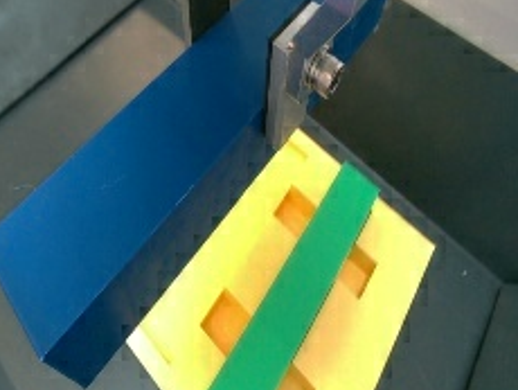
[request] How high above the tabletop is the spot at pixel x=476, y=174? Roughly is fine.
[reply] 0.08m
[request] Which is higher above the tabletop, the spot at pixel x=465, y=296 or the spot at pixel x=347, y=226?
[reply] The spot at pixel x=347, y=226
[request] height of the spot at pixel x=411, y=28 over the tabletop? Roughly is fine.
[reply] 0.15m
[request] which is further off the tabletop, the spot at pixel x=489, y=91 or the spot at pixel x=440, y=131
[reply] The spot at pixel x=489, y=91
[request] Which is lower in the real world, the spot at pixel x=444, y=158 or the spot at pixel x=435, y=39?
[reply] The spot at pixel x=444, y=158
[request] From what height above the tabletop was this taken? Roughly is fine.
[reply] 0.35m
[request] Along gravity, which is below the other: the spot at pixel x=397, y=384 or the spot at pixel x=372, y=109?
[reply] The spot at pixel x=397, y=384
